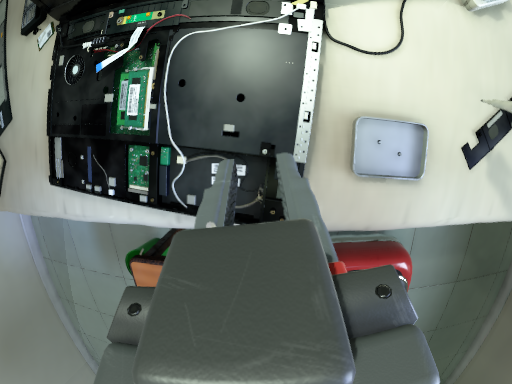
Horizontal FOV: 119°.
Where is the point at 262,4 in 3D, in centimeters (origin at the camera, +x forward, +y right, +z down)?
(19.7, 0.7, -18.7)

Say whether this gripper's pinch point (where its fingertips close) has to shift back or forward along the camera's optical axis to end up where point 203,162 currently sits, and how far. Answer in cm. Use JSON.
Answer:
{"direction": "forward", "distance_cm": 10.2}

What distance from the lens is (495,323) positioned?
97.8 centimetres

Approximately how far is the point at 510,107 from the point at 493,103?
0.023 m

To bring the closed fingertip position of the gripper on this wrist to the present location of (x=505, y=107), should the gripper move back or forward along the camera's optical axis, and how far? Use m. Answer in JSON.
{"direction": "back", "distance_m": 0.044}

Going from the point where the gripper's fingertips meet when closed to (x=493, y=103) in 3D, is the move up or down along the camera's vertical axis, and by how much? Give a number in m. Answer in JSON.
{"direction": "up", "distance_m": 0.063}

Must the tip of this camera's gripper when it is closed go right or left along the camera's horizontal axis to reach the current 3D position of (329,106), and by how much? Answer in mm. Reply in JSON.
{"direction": "right", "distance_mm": 77}

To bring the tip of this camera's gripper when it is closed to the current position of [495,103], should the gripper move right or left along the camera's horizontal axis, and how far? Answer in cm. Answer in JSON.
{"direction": "right", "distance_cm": 21.3}

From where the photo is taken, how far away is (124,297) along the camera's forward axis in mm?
61

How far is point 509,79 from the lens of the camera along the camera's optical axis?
18.5 centimetres

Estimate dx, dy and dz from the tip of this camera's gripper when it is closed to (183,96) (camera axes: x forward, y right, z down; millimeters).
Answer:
(69, -76, -83)

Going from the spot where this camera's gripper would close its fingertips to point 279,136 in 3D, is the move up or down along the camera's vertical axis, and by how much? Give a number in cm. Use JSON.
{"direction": "up", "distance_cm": 3.7}

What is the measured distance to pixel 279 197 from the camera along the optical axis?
10.04 inches

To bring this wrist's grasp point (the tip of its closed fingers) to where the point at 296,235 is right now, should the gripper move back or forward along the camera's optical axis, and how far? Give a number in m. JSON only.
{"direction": "back", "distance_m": 0.122}

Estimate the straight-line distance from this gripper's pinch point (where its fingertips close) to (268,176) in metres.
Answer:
0.089

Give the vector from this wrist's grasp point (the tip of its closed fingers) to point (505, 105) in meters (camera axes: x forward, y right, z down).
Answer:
(-0.045, 0.212, -0.057)

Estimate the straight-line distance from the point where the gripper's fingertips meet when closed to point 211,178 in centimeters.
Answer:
11.7

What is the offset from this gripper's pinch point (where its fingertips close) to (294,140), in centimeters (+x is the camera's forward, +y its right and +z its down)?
(6.7, 3.7, -3.3)
